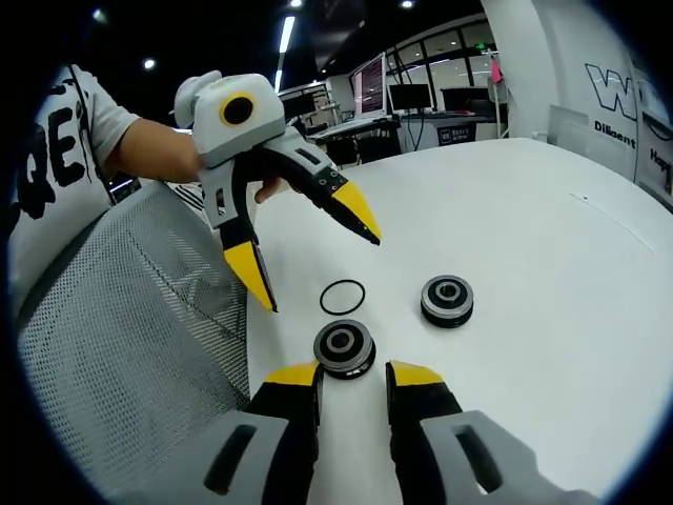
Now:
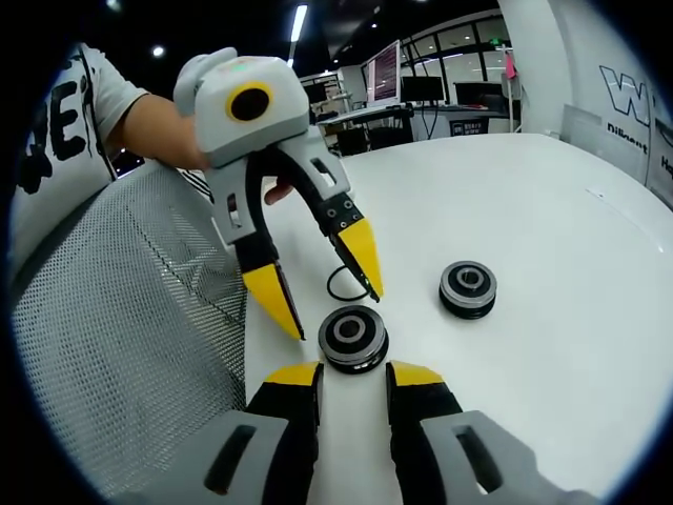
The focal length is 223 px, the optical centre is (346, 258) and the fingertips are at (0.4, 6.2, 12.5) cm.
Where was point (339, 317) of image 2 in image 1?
[331, 330]
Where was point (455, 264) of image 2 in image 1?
[435, 279]
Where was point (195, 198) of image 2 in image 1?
[191, 219]
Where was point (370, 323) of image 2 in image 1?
[358, 335]
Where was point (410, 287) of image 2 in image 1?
[394, 300]
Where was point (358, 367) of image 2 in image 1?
[350, 373]
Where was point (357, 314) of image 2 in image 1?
[346, 327]
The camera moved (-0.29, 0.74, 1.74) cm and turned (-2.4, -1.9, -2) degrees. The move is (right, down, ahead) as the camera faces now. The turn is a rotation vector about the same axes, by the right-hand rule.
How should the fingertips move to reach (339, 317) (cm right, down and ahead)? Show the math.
In image 1: (331, 330)
Lens distortion: small
Without the rotation = (331, 330) rotated by (2.4, 1.9, 2) degrees = (336, 319)
Shift in x = 336 − 339 = -3 px, too small to triangulate
Depth ≈ 14.0 cm
Right of the camera = (x − centre x) × depth / focal length = (339 − 346) × 14.0 / 223 = -0.4 cm
Down from the camera = (y − centre y) × depth / focal length = (317 − 258) × 14.0 / 223 = 3.7 cm
Offset = (right, down, depth) − fingertips = (-0.4, 3.7, 14.0) − (0.4, 6.2, 12.5) = (-0.8, -2.5, 1.5) cm
Would the fingertips close on that exact spot? no
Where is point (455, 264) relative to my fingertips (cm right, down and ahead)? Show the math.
In image 1: (435, 279)
Lens distortion: too large to triangulate
Depth ≈ 15.0 cm
Right of the camera ≈ 8.1 cm
Down from the camera ≈ 0.4 cm
Offset = (right, down, depth) − fingertips = (8.1, 0.4, 15.0) − (0.4, 6.2, 12.5) = (7.7, -5.8, 2.5) cm
Would the fingertips close on that exact spot? no
